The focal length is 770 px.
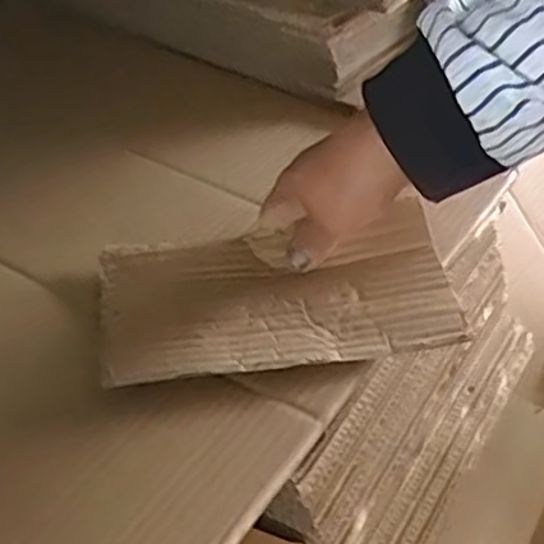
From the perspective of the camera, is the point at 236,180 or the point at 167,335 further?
the point at 236,180

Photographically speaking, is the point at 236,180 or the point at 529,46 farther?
the point at 236,180

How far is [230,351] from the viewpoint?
0.43m

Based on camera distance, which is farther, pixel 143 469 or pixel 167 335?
pixel 167 335

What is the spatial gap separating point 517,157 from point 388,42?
298 millimetres

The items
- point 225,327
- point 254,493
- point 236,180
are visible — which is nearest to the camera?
point 254,493

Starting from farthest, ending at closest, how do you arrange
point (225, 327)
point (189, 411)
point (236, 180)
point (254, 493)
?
point (236, 180)
point (225, 327)
point (189, 411)
point (254, 493)

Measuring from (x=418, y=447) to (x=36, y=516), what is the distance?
23.7cm

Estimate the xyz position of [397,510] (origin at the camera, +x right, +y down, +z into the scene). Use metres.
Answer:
(0.078, 0.149, 0.461)

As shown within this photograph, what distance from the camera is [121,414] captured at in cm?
40.8

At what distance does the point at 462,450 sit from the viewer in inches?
20.34

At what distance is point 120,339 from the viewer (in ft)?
1.45

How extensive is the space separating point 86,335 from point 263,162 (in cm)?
21.2

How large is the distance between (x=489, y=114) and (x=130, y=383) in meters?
0.24

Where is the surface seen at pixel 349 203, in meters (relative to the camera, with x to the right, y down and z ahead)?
(0.046, -0.039, 0.451)

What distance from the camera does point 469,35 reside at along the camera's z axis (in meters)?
0.41

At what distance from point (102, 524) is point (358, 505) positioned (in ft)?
0.49

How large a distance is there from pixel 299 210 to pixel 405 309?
0.09 metres

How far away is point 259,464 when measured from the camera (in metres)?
0.38

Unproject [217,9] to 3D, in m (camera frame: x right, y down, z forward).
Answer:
(-0.045, -0.225, 0.699)

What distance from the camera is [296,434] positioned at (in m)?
0.40

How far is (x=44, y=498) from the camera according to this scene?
0.37 metres

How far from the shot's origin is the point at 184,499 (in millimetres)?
370
